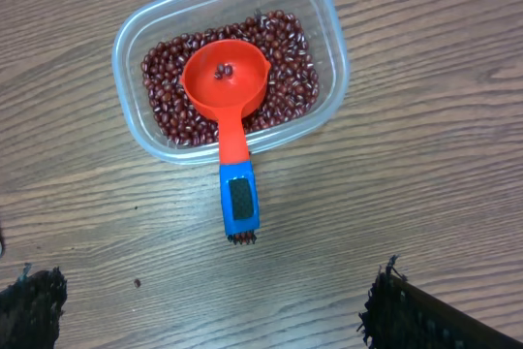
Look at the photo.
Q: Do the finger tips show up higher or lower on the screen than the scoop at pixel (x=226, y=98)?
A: lower
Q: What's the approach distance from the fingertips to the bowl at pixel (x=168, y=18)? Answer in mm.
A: 182
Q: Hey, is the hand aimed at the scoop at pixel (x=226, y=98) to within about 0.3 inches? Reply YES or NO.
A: NO
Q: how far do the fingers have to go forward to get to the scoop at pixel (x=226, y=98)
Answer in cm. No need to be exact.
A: 19
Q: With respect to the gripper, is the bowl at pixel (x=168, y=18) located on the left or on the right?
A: left
